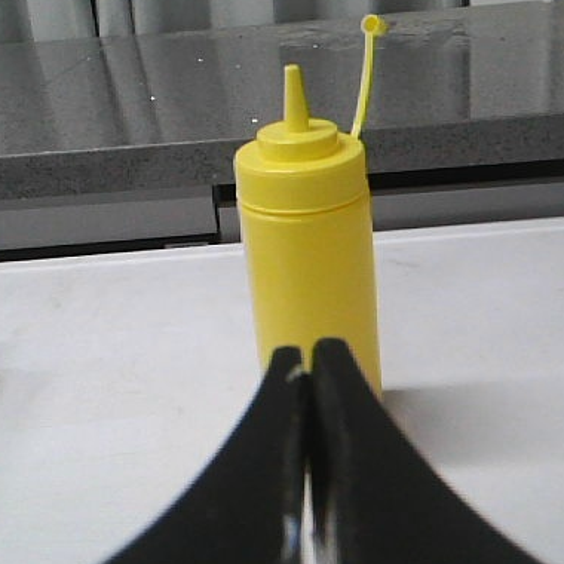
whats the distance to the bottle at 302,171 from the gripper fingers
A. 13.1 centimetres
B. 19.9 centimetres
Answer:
B. 19.9 centimetres
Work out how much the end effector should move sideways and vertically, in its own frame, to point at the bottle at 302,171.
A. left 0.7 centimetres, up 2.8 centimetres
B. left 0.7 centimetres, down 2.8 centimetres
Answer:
B. left 0.7 centimetres, down 2.8 centimetres
